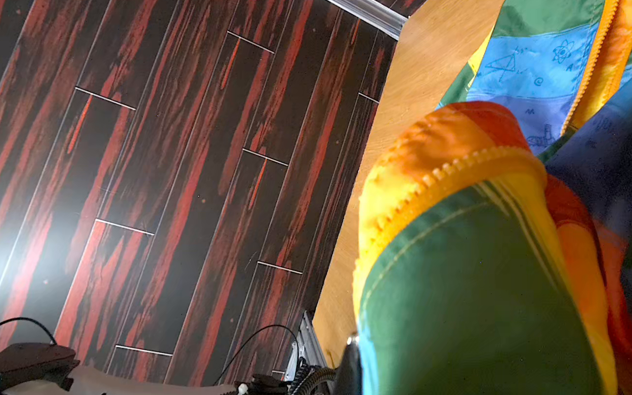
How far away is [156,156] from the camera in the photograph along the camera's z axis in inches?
30.19

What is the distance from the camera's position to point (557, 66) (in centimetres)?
23.8

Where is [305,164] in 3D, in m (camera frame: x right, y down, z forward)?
(-0.019, -0.080, 0.824)

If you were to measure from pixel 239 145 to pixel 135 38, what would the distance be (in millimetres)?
296

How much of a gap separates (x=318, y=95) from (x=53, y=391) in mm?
663

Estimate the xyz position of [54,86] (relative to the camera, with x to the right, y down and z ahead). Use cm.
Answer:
(-51.4, -21.3, 72.6)

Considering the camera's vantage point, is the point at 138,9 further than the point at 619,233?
Yes

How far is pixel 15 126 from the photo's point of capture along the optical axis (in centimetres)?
72.2

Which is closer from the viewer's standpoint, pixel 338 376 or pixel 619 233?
pixel 338 376

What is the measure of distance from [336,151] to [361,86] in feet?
0.574

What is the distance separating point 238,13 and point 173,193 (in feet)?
1.357

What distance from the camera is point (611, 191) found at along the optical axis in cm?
16.9

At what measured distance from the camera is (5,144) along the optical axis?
72.2 cm

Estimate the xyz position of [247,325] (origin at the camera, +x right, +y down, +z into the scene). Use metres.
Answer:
(-0.152, 0.281, 0.827)

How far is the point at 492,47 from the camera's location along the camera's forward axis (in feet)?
0.939

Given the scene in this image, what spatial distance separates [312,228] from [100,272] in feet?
1.479

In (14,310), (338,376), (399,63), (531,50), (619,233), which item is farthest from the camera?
(14,310)

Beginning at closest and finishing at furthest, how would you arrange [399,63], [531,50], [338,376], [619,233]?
[338,376] → [619,233] → [531,50] → [399,63]

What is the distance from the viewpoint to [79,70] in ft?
2.396

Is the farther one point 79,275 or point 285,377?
point 285,377

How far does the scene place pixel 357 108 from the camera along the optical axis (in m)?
0.836

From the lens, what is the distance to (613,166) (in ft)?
0.548

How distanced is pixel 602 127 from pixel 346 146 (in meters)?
0.681
